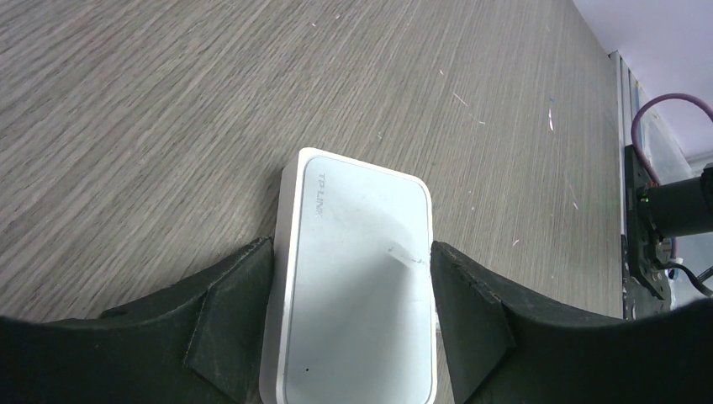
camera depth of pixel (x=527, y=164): 30.9 cm.
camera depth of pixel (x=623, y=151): 48.2 cm.
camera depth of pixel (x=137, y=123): 13.5 cm.
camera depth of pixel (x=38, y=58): 12.1 cm.
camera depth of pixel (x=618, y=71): 56.8 cm.
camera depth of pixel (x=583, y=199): 36.3 cm.
